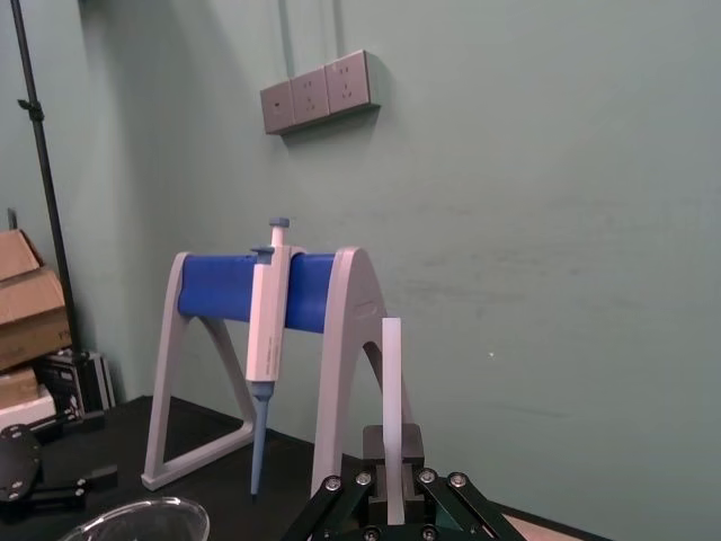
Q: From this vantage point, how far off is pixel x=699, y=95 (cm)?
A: The depth is 51.4 cm.
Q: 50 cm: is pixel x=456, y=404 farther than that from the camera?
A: Yes.
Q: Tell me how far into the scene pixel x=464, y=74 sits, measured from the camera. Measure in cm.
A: I'd estimate 66.9 cm.
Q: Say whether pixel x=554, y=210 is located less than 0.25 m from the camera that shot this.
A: No.
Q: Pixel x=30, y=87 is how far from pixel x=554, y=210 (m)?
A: Around 1.108 m, point to point.
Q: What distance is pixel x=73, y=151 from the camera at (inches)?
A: Estimated at 58.4 in.
